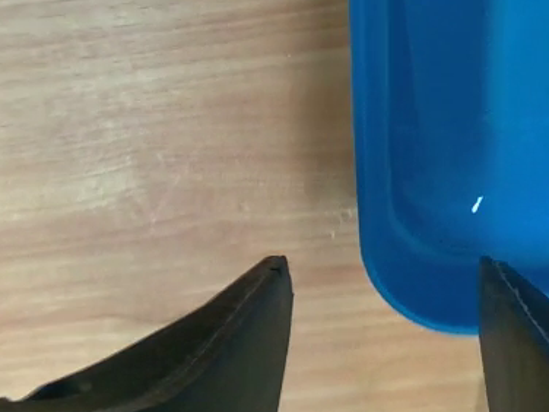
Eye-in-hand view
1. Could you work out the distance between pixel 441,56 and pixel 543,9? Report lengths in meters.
0.026 meters.
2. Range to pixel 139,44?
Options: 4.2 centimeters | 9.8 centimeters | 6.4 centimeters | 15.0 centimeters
15.0 centimeters
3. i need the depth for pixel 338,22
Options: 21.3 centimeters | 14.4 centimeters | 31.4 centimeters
14.4 centimeters
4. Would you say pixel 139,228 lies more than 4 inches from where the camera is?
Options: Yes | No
Yes
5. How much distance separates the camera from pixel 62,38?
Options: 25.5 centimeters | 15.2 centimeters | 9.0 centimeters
15.2 centimeters
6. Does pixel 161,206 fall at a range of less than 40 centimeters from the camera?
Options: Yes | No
Yes
